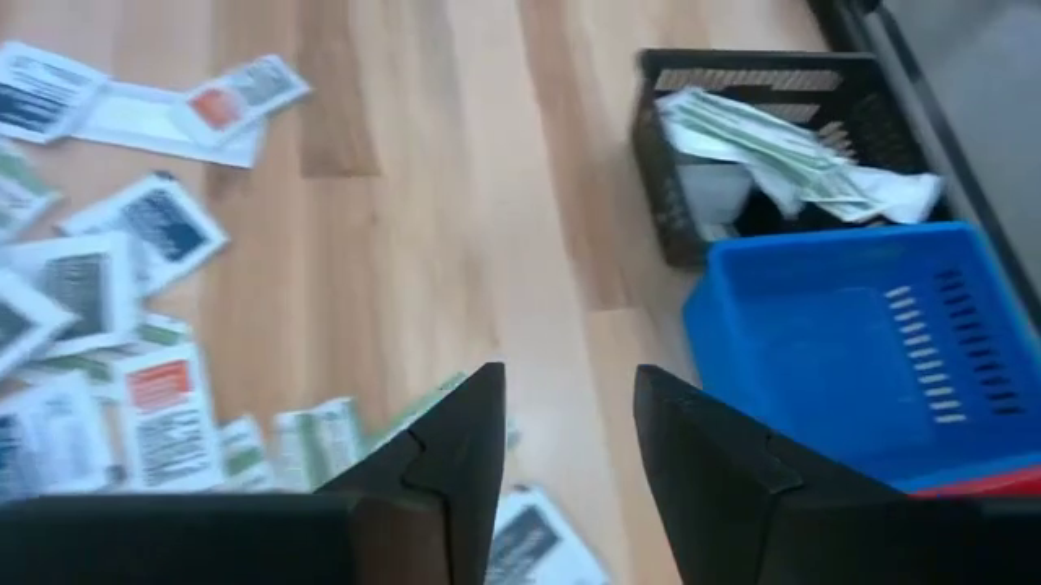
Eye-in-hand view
Would you be wrong to say the black bin at column 822, row 90 is in neither the centre nor the right of the picture?
1. no
2. yes
2
Would a gripper entering from the right border of the photo reach the black bin at column 822, row 90 sooner than one entering from the left border?
1. no
2. yes
2
